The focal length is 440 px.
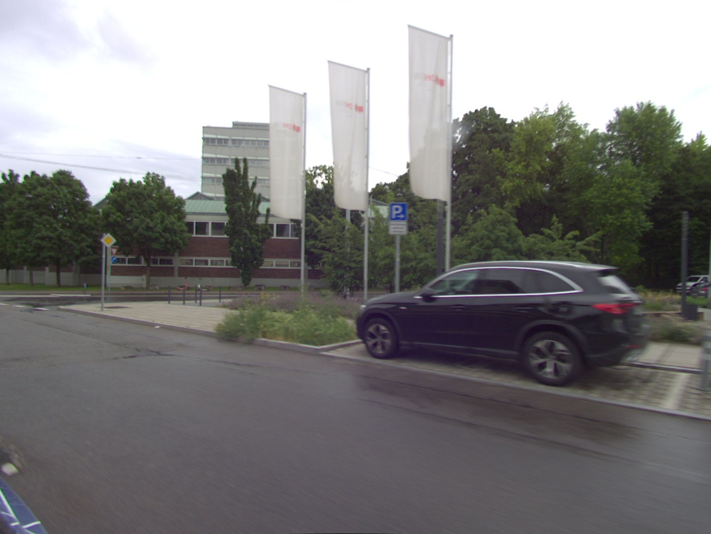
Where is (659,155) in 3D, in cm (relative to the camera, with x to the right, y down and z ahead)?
(2893, -1028, 4281)

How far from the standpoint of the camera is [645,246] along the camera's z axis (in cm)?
4642

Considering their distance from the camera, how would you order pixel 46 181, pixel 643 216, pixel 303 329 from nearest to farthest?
pixel 303 329 → pixel 643 216 → pixel 46 181

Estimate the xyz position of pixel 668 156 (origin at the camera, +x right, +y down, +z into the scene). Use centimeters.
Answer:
(3060, -1048, 4396)

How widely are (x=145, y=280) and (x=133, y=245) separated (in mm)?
8004

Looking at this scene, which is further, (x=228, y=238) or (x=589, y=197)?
(x=228, y=238)

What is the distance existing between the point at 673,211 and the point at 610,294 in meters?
48.5

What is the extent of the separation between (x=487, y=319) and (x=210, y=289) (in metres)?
40.0

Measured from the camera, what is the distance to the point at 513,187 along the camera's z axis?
147 ft

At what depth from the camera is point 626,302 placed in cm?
554

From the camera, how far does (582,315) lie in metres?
5.69

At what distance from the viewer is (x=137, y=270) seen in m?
47.9

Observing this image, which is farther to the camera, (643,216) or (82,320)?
(643,216)

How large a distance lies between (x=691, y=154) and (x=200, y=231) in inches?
2121

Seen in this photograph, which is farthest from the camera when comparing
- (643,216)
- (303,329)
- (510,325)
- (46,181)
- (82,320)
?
(46,181)

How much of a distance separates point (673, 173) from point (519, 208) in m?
14.4

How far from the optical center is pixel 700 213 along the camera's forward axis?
44.0 metres

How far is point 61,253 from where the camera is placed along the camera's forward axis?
159ft

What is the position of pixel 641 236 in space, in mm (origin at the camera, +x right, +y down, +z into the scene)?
(30241, -3114, 47475)

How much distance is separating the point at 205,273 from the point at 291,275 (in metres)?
9.43

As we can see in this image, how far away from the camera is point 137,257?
44.8 meters

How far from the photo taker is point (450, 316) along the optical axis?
22.8 feet

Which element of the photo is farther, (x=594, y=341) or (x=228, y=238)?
(x=228, y=238)
